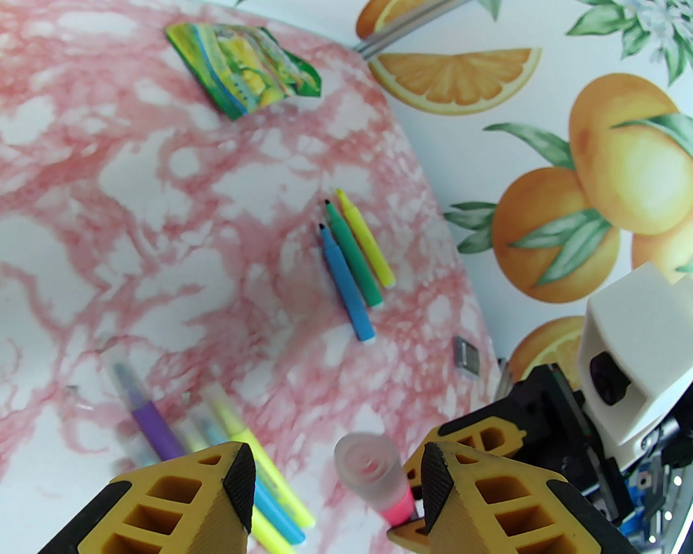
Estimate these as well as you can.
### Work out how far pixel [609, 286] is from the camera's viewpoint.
0.085 m

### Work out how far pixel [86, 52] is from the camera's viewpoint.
0.191 m

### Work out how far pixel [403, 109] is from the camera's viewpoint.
0.674 m

